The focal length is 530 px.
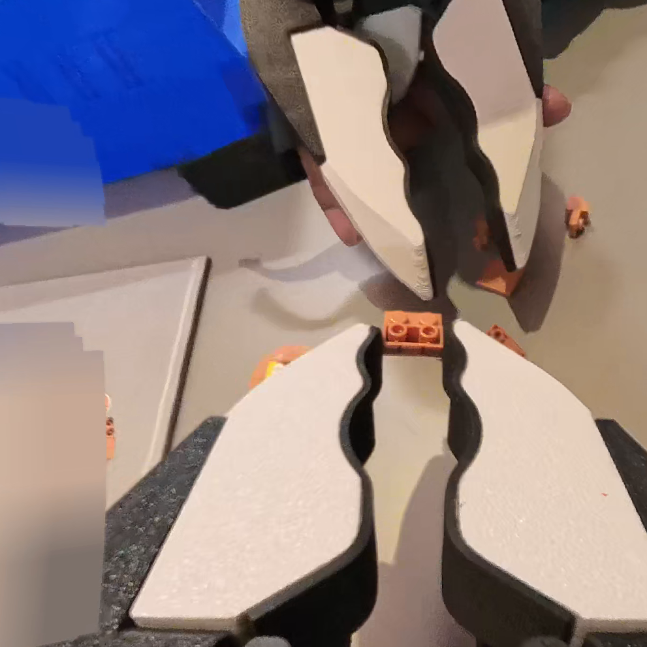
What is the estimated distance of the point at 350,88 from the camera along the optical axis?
7.03 inches

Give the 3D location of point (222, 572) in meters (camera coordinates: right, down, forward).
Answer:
(-0.012, 0.032, 0.068)

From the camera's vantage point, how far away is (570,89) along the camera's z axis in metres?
0.27

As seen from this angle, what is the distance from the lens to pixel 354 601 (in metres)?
0.07

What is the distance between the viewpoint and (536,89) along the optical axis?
172 millimetres

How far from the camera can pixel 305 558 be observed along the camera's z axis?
6.8 cm

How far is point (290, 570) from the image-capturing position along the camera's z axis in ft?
0.22

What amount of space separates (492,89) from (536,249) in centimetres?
7.3

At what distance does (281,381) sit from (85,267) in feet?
0.79

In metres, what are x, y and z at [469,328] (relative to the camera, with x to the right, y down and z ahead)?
(0.034, 0.001, 0.118)

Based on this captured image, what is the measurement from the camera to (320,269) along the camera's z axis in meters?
0.26

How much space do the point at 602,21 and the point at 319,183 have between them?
0.21m

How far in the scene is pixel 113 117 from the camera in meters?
0.31

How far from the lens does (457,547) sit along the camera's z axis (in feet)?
0.22

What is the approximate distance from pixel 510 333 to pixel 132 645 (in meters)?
0.17

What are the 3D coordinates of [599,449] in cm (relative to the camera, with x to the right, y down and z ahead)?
(4.6, 2.1, 7.9)
